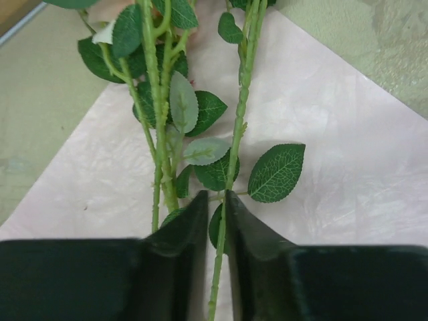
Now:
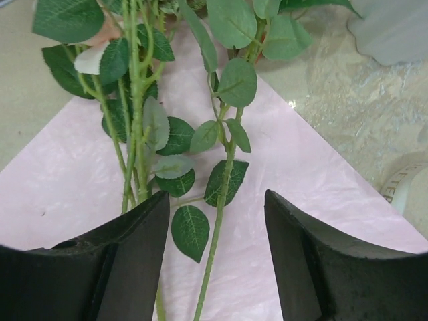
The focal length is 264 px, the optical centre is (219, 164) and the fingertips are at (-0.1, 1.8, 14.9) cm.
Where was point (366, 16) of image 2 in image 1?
out of view
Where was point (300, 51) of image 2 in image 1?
out of view
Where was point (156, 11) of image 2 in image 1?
out of view
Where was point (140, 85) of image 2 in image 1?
[164, 58]
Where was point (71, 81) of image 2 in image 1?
[100, 65]
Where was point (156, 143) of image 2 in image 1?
[185, 124]
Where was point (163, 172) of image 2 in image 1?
[194, 157]
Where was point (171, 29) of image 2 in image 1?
out of view
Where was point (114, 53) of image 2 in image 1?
[128, 22]
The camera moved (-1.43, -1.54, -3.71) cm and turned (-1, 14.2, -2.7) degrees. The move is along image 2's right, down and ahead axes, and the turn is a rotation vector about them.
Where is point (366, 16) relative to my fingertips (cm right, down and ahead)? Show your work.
Same point in image 1: out of view, so can't triangulate
Depth by eye ≈ 20.9 cm
Right of the camera ≈ 11.8 cm
Down from the camera ≈ -11.9 cm
From the fingertips = (right, down, depth) - fingertips = (11.8, -11.9, 20.9) - (-0.1, 1.8, 14.9) = (11.9, -13.7, 6.0) cm
Between the fingers? no
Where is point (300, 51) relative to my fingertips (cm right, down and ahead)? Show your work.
Same point in image 1: out of view, so can't triangulate
Depth by eye ≈ 19.9 cm
Right of the camera = (x - centre x) × depth / focal length = (300 - 219) × 19.9 / 264 = 6.1 cm
Down from the camera = (y - centre y) × depth / focal length = (51 - 164) × 19.9 / 264 = -8.5 cm
From the fingertips = (right, down, depth) - fingertips = (6.1, -8.5, 19.9) - (-0.1, 1.8, 14.9) = (6.2, -10.3, 5.0) cm
Between the fingers? no
